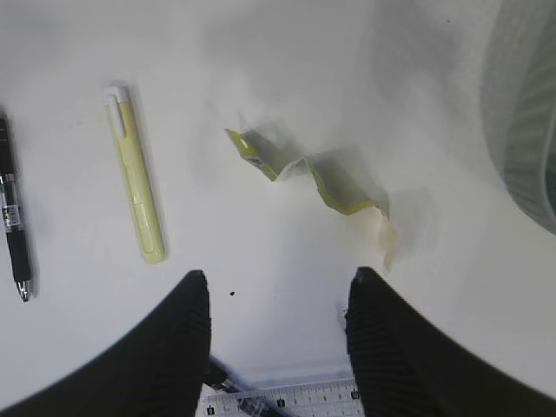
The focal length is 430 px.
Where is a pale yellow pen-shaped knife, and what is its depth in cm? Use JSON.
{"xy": [135, 183], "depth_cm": 30.8}
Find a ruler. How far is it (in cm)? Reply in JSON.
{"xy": [287, 399], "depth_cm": 28.8}
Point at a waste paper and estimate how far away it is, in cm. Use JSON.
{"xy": [313, 174], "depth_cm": 28.1}
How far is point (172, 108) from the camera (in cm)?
30.6
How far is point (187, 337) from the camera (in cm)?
9.3
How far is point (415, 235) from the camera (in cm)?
27.9
